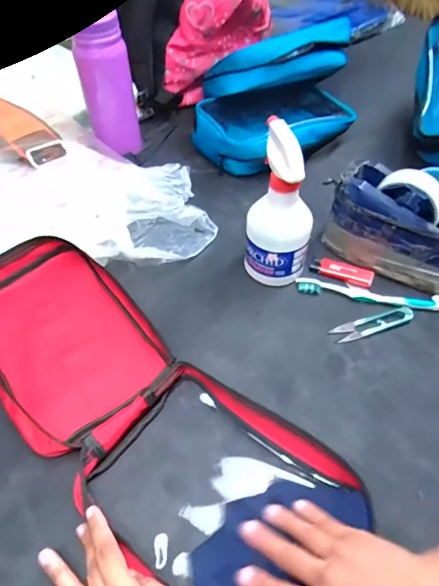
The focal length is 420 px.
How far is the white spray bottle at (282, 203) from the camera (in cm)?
49.7
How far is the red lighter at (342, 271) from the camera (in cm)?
55.2
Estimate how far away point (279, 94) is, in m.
0.63
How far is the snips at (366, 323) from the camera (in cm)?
50.6
